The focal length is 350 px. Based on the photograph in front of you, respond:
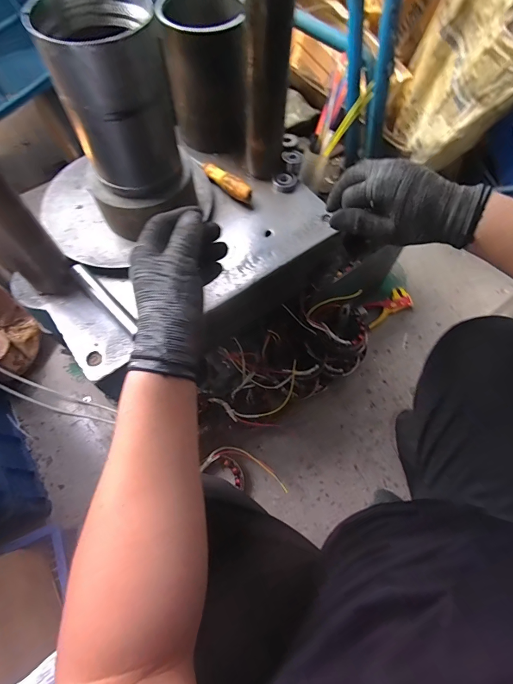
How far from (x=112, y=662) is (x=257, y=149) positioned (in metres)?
0.64

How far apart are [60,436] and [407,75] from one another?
4.531ft

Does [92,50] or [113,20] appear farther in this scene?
[113,20]

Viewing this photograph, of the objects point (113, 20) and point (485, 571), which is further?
point (113, 20)

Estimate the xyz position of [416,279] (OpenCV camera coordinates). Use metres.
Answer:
(0.496, -0.194, 1.076)

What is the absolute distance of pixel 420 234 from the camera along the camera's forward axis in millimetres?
376

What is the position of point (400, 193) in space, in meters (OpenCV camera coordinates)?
(0.150, -0.154, 0.362)

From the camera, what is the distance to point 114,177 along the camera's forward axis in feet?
1.49

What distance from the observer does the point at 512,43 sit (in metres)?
0.70

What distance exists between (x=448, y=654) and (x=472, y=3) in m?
1.19

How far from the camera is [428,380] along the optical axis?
0.53 meters

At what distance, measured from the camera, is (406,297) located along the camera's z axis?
1.04 m

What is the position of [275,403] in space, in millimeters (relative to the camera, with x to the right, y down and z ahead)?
(45, 148, 837)

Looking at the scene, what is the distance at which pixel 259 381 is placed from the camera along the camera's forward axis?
2.760ft

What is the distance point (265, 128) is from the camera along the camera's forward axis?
0.55 m

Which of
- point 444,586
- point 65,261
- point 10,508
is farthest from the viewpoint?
point 10,508

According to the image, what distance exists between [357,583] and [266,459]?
543 millimetres

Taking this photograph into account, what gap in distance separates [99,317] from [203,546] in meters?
0.33

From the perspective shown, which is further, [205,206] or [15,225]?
[205,206]

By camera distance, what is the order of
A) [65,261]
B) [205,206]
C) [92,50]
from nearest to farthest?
[92,50] → [65,261] → [205,206]

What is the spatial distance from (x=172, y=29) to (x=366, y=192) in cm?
39.1

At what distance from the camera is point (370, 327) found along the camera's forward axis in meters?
1.00

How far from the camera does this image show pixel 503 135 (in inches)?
41.57
